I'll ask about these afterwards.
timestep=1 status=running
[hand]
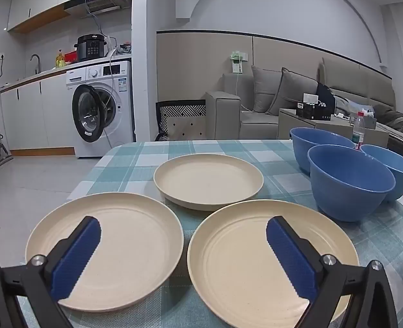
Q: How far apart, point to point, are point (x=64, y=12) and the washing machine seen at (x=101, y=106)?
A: around 1.58 m
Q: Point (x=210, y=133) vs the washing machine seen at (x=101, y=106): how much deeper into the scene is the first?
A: around 0.44 m
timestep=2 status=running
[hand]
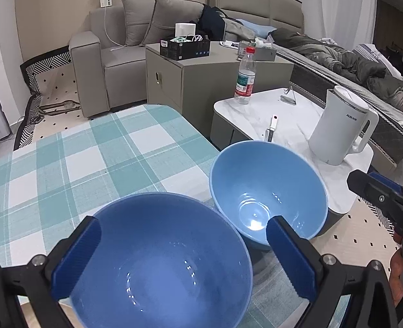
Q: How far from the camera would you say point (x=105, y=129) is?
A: around 0.42 m
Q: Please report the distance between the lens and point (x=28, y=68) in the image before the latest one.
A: around 1.68 m
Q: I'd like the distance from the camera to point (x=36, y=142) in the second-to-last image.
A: around 1.63 m
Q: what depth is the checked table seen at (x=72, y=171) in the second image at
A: around 0.32 m
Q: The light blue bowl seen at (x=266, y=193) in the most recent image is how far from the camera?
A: around 0.31 m
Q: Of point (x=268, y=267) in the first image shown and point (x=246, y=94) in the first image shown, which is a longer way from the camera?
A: point (x=246, y=94) in the first image shown
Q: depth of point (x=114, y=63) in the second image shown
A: around 1.02 m
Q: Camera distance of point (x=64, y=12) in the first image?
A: around 1.35 m
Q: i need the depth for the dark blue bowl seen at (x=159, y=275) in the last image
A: around 0.21 m
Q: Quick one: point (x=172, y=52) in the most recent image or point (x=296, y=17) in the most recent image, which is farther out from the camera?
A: point (x=296, y=17) in the most recent image
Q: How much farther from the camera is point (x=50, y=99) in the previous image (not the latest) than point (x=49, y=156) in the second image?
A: 1.12 m
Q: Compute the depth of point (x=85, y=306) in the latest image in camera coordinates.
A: around 0.12 m
